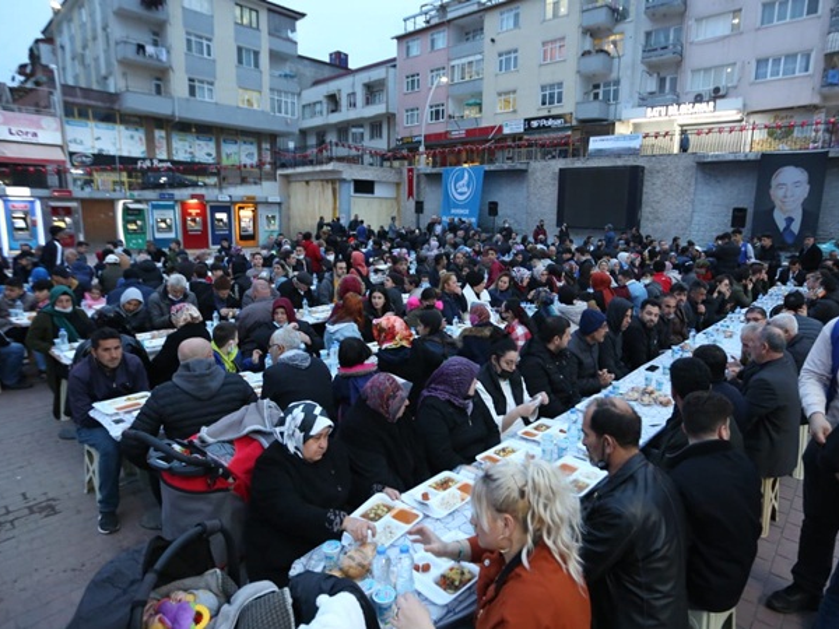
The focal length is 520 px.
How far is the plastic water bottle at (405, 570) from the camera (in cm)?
279.7
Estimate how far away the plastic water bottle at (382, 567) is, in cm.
285.7
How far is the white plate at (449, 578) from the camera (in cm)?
280.9
